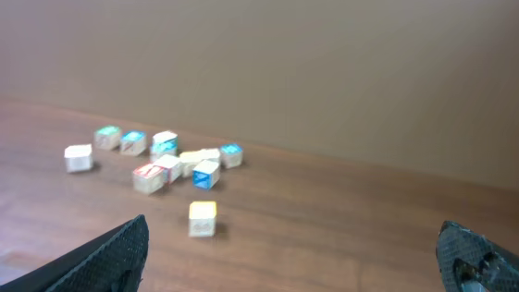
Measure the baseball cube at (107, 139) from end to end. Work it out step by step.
Physical size ~ 4.3 cm
Opposite edges: (107, 126), (107, 149)
Size in pixels = 149 - 126 = 23 px
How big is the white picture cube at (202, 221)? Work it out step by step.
Physical size ~ 4.2 cm
Opposite edges: (202, 201), (202, 236)
Size in pixels = 236 - 201 = 35 px
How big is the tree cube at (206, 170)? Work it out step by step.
Physical size ~ 4.5 cm
Opposite edges: (206, 160), (206, 188)
Size in pixels = 188 - 160 = 28 px
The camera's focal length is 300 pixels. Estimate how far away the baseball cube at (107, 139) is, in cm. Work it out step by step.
Distance from the camera = focal length * physical size / size in pixels = 300 * 4.3 / 23 = 56.1 cm
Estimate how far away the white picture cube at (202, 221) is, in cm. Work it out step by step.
Distance from the camera = focal length * physical size / size in pixels = 300 * 4.2 / 35 = 36.0 cm
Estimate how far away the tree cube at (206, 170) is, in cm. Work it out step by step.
Distance from the camera = focal length * physical size / size in pixels = 300 * 4.5 / 28 = 48.2 cm
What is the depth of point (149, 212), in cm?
40.2
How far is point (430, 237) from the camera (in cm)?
44.4
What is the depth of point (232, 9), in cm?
57.1
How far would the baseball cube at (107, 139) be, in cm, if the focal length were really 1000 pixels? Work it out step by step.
Distance from the camera = focal length * physical size / size in pixels = 1000 * 4.3 / 23 = 187.0 cm
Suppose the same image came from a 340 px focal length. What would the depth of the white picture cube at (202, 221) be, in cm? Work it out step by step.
Distance from the camera = focal length * physical size / size in pixels = 340 * 4.2 / 35 = 40.8 cm
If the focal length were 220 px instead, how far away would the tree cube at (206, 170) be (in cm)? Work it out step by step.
Distance from the camera = focal length * physical size / size in pixels = 220 * 4.5 / 28 = 35.4 cm
